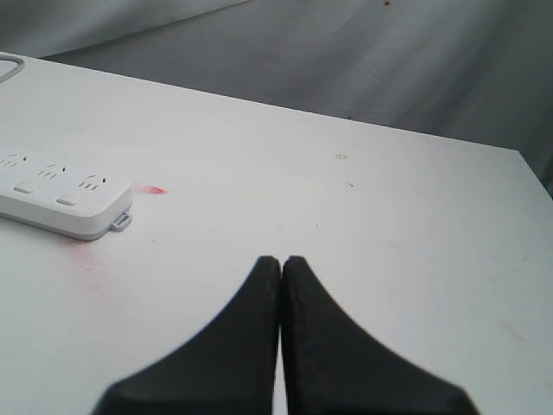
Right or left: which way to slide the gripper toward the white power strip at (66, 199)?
left
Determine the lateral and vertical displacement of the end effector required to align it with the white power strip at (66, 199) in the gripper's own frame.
left by 178 mm, then down by 63 mm
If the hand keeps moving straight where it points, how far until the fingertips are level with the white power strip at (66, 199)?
243 mm
